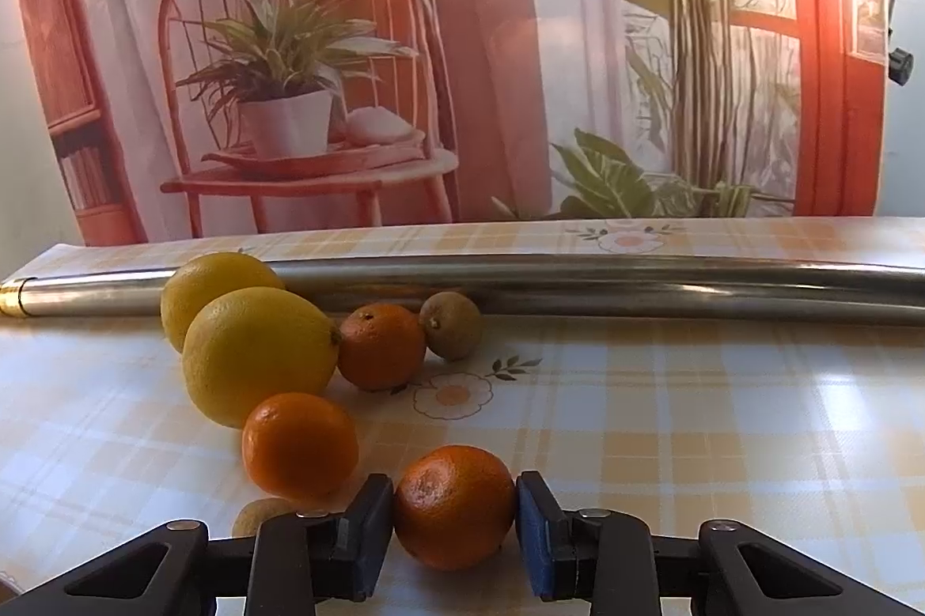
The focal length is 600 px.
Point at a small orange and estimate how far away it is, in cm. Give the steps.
Location: (382, 336)
Edge pixels: (382, 304), (382, 390)
Span in the image = 390 - 304 = 86 px
Physical span ~ 3.4 cm
Distance from the camera = focal length * physical span / span in the image = 600 * 3.4 / 86 = 23.7 cm
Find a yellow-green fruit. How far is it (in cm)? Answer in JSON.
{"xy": [210, 276], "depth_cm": 25.1}
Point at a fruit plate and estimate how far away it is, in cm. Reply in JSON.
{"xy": [343, 158], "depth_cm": 71.1}
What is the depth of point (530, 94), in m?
0.610
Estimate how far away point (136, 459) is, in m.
0.222
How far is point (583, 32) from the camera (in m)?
0.548
